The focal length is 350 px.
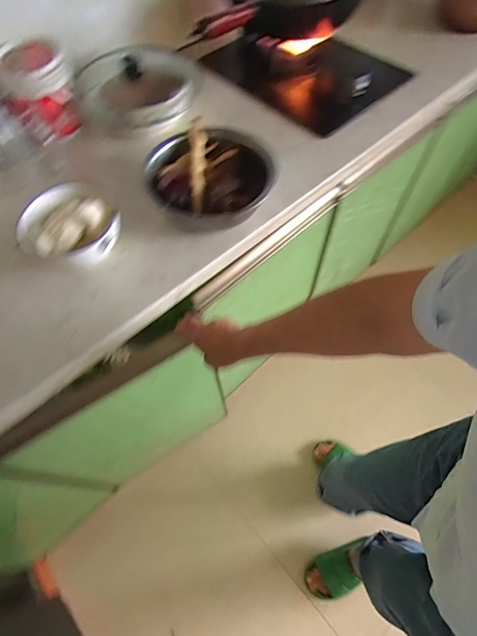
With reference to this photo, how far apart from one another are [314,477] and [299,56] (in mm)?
1158

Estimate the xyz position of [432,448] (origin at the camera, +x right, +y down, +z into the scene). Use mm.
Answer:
(301, 202, 543)

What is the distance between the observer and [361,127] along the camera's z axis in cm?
74.0

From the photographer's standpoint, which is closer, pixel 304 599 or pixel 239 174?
pixel 239 174

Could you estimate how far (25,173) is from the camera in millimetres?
666

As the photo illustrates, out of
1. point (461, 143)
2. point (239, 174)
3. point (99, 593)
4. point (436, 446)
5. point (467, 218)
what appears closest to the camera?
point (436, 446)

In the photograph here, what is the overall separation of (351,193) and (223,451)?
85.0 centimetres

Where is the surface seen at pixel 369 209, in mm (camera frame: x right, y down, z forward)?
(345, -288, 925)

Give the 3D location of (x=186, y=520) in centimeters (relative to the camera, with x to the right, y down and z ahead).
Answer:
(-16.3, 63.2, 108.9)

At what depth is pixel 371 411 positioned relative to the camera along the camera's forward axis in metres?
1.15

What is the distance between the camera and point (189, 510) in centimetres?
110.0

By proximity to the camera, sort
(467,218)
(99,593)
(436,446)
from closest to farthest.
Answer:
(436,446) < (99,593) < (467,218)

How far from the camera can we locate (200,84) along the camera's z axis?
0.76 meters

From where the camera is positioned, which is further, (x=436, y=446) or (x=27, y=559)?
(x=27, y=559)

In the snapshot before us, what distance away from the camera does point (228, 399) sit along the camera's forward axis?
1140mm

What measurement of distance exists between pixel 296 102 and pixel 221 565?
1.29m

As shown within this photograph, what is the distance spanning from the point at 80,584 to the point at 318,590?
0.65 meters

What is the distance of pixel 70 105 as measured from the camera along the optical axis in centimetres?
69.1

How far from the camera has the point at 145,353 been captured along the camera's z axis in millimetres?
619

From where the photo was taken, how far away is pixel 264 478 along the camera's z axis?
112.6 centimetres

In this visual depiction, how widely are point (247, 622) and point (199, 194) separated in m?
1.12

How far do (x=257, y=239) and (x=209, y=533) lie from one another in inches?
36.59

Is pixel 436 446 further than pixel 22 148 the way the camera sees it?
No
